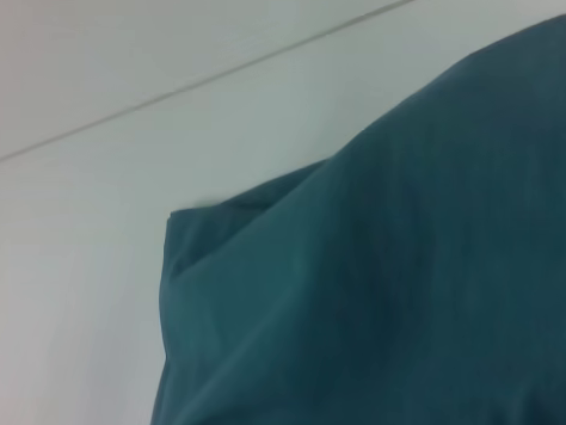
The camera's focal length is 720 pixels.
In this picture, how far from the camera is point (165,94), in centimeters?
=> 43.7 cm
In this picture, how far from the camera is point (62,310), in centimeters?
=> 44.2 cm
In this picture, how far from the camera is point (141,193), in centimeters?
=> 42.5 cm
